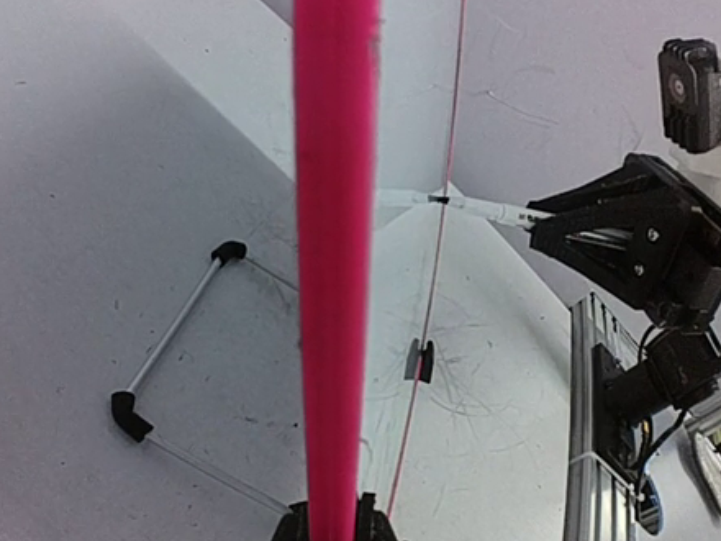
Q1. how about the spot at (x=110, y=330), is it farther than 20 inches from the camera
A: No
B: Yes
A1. A: No

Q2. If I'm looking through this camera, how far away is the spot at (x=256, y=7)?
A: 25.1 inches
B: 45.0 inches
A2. A: 25.1 inches

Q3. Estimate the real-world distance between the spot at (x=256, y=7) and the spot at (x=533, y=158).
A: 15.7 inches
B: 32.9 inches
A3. A: 15.7 inches

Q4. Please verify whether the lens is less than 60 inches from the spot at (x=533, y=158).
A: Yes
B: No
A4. A: Yes

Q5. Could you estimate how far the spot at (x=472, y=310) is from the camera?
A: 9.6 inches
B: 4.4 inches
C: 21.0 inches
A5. C: 21.0 inches

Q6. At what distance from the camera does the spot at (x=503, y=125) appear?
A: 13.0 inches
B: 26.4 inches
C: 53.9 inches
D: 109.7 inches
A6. B: 26.4 inches

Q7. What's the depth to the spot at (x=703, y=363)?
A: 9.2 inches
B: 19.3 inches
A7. B: 19.3 inches

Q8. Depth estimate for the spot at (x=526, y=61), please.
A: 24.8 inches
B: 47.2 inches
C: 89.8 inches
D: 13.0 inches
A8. A: 24.8 inches

